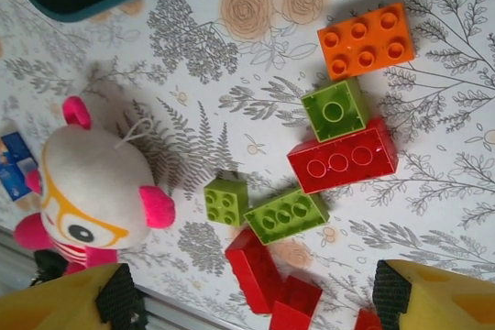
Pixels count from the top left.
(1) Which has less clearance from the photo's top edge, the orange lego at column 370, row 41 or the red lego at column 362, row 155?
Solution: the orange lego
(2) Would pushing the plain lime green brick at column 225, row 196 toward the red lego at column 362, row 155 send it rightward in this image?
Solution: yes
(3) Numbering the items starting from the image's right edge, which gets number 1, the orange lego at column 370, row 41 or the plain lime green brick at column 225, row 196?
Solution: the orange lego
